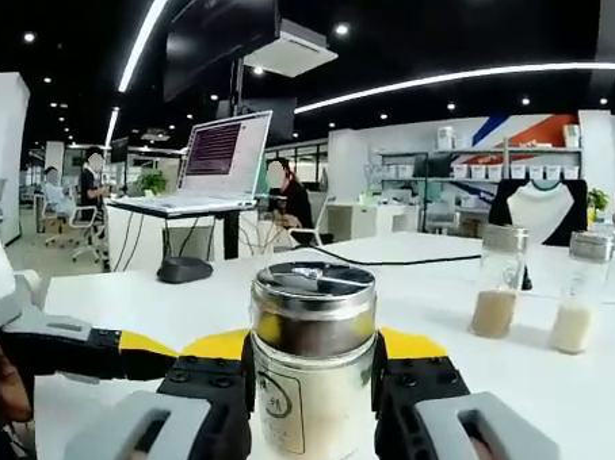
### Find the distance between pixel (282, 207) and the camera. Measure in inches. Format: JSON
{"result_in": 99.5}

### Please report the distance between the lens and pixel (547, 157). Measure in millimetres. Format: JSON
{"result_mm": 3309}

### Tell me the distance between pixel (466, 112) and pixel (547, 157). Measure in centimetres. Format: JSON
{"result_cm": 187.5}

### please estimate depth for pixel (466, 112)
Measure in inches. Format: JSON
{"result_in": 179.3}

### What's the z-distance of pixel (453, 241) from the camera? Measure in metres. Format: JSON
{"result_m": 0.902}

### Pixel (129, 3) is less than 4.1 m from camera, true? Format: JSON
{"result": true}

